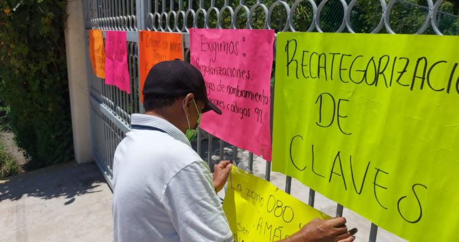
Give an estimate of the distance between the pink paper sign @ (237, 85) and the black baseball cap @ (177, 82). Answer in feet. Return JSON.
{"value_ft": 1.3}
In this picture, how far from the camera is point (450, 100), in feet? Return JSON.
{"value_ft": 4.3}
Along the viewing direction, how far away is the pink paper sign @ (237, 85), in feet? Return JSON.
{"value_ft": 6.3}
What's the camera depth reading for the black baseball cap, in feet? Return JSON.
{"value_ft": 5.1}
Work out how far point (217, 76) is from the camera's viewpoint. Answer in feet. Return JSON.
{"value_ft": 6.6}
